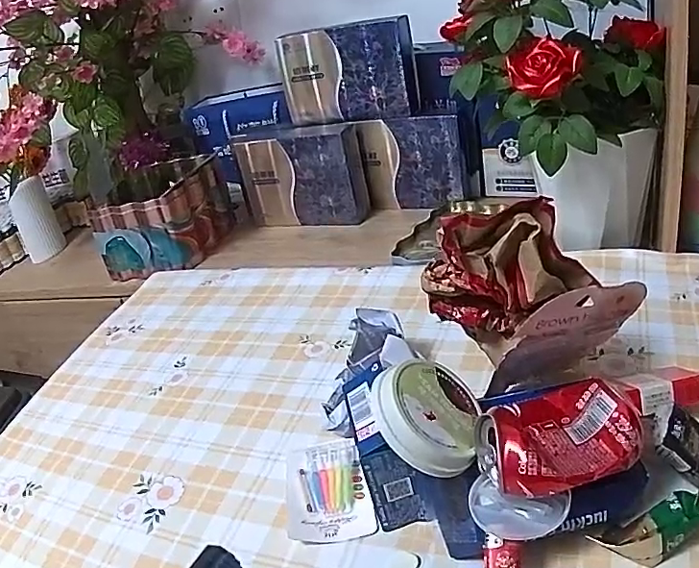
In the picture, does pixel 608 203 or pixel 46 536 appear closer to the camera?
pixel 46 536

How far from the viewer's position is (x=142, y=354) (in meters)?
0.720

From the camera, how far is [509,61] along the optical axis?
0.594 m

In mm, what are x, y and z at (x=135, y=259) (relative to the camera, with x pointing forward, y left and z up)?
(999, 377, 54)

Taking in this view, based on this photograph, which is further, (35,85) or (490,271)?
(35,85)

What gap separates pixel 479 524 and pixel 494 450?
0.049 m

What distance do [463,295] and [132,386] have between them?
1.384ft

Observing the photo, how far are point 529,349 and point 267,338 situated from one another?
345 millimetres

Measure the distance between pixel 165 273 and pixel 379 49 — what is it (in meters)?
0.472

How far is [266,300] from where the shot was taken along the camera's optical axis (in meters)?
0.761

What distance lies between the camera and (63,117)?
4.059ft

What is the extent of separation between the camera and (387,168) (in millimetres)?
978

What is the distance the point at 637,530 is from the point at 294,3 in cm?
105.6

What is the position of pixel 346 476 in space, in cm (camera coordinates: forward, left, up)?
(46.6, 0.6, -15.5)

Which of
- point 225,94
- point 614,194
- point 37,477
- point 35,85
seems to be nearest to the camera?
point 37,477

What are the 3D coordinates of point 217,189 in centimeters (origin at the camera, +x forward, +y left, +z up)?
(105.9, 24.3, 17.4)

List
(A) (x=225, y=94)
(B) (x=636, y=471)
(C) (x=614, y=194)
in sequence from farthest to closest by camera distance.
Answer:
1. (A) (x=225, y=94)
2. (C) (x=614, y=194)
3. (B) (x=636, y=471)

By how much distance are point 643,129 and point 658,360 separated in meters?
0.289

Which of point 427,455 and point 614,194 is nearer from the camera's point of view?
point 427,455

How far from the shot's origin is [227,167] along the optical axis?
3.589ft

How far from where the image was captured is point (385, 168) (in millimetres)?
979

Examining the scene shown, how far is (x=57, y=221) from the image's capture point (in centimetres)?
132.5

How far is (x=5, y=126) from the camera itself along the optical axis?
0.819 metres
